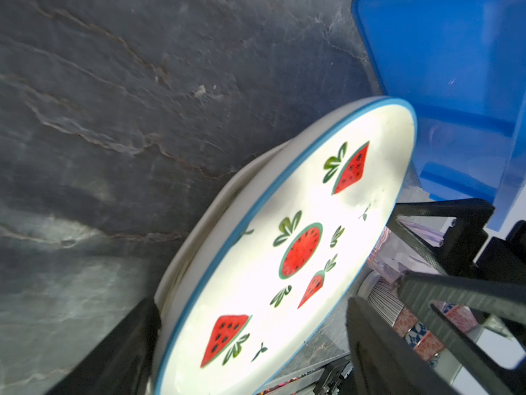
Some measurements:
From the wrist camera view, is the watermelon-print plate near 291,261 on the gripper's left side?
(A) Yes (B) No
B

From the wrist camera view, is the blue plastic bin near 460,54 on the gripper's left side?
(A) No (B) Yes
A

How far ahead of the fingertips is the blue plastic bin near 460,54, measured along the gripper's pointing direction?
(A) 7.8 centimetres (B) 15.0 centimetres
A

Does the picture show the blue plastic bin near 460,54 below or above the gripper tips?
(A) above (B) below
A

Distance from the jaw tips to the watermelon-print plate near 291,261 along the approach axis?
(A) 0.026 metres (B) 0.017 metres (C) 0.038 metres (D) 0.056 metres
D

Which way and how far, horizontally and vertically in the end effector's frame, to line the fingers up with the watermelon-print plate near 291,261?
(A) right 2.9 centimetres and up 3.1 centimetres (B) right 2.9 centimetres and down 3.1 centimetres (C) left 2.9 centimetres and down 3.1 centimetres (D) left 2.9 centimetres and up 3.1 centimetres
B

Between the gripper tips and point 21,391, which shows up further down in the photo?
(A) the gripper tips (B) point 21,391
B

